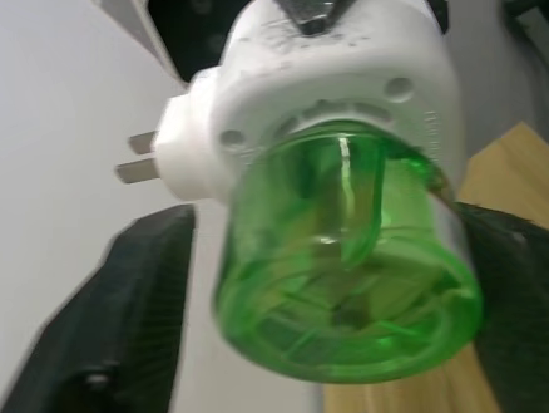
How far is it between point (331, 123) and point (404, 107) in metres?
0.015

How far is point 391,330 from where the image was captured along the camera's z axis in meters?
0.082

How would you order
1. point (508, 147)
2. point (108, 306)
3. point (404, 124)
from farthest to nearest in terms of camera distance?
point (508, 147)
point (404, 124)
point (108, 306)

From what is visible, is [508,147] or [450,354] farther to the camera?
[508,147]

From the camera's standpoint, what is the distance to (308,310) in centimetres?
8.1

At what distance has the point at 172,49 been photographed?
0.609 feet

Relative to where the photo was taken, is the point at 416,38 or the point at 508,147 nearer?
the point at 416,38

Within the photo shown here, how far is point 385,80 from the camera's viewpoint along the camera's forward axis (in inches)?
3.50

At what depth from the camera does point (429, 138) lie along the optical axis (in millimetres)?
98

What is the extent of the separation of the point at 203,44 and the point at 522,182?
40.1cm

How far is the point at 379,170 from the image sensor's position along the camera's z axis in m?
0.084

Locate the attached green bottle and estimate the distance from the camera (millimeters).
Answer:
(347,260), 74 millimeters

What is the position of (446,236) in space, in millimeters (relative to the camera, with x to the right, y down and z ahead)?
(27, 5, 77)

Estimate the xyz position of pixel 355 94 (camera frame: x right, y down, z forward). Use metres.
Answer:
(0.015, -0.021, 0.090)

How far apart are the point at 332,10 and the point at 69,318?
0.224 feet

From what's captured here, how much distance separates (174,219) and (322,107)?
1.34 inches

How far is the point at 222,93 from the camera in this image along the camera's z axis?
0.308ft

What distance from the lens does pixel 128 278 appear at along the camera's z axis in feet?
0.234
